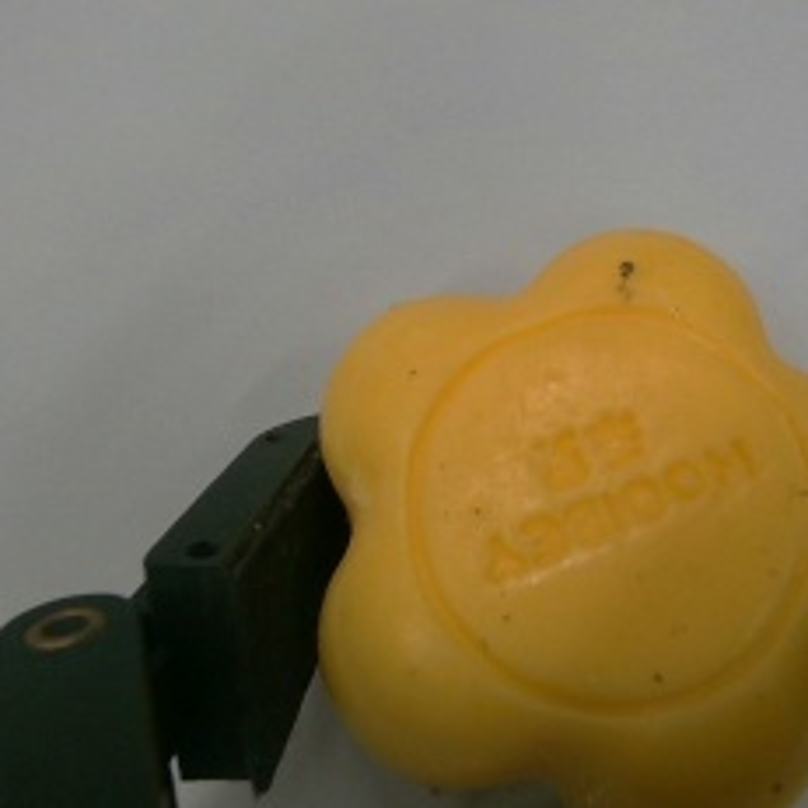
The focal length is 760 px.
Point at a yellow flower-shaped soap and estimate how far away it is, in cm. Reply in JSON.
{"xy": [634, 501], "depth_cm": 6.0}
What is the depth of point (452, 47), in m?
0.129
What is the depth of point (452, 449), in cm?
6.2
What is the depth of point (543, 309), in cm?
6.9
